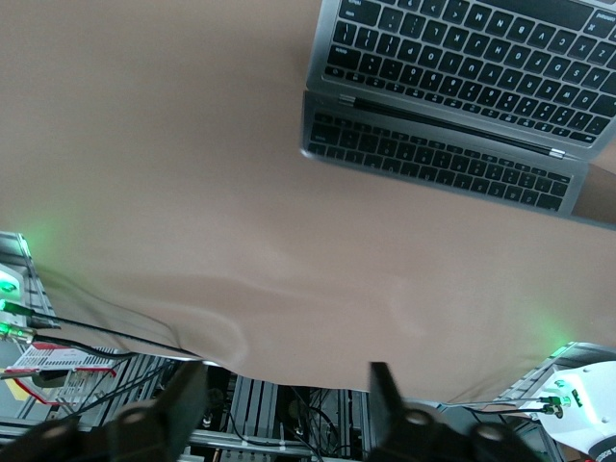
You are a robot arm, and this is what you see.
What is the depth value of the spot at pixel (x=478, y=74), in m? 0.325 m
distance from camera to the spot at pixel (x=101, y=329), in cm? 55.7 cm
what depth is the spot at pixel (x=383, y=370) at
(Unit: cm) 14.6 cm
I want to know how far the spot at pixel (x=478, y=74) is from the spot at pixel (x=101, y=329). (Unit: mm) 590 mm
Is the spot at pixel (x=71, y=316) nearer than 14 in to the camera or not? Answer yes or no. no
